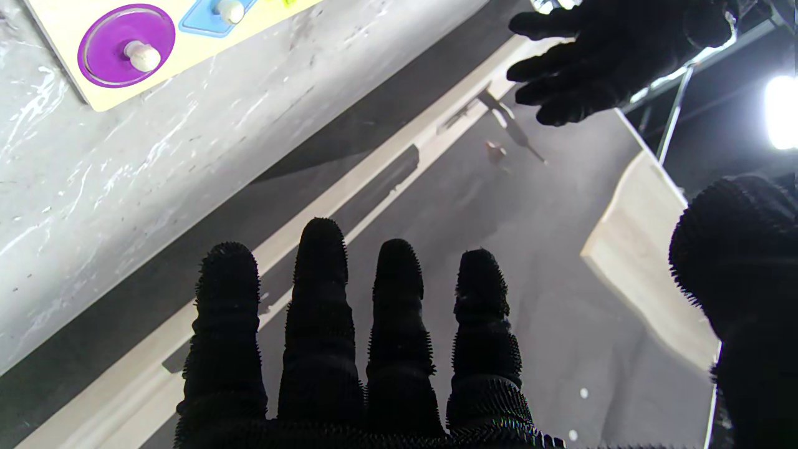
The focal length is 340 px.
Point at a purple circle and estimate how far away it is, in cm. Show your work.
Pixel: (126, 45)
Opposite edges: (80, 69), (172, 22)
Size in pixels = √((172 - 80)² + (69 - 22)²) = 103 px
Real size ≈ 4.8 cm
Distance = focal length × real size / size in pixels = 340 × 4.8 / 103 = 15.8 cm
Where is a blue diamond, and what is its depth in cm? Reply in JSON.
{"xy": [212, 18], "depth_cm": 19.2}
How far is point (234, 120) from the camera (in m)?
0.324
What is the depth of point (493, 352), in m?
0.103
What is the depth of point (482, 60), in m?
0.798
